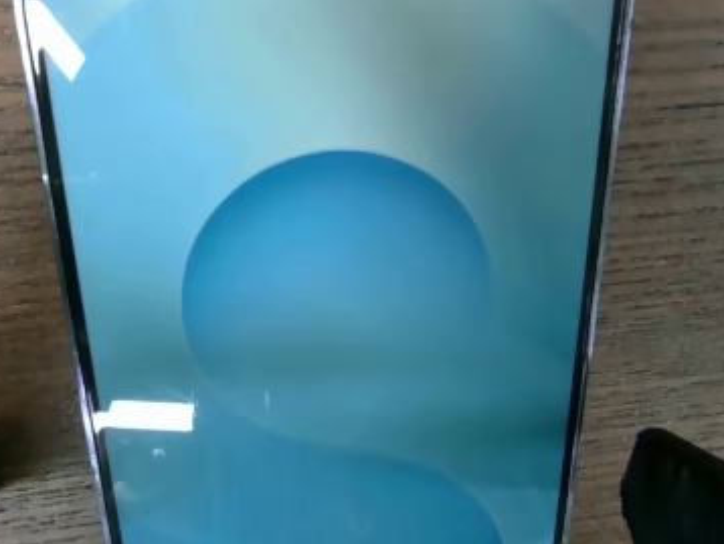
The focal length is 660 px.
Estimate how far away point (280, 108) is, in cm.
8.3
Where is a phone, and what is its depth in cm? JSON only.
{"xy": [326, 87], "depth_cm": 8.3}
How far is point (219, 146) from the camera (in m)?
0.084
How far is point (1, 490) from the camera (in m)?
0.100
